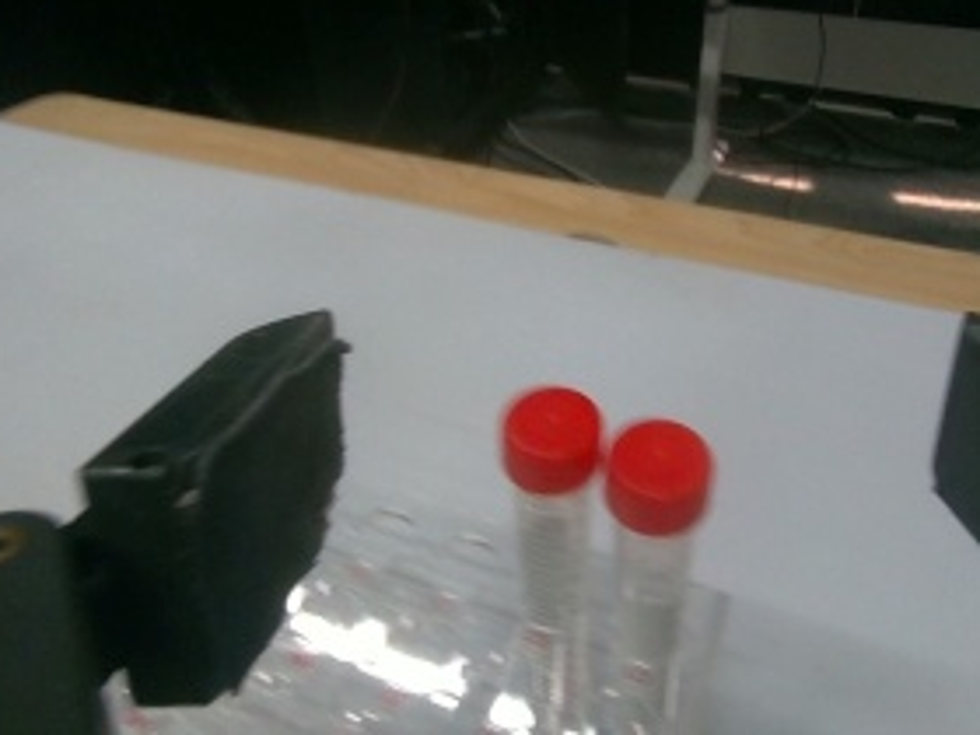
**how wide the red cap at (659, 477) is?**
Approximately 2 centimeters.

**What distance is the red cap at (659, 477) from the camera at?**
Approximately 14 centimeters.

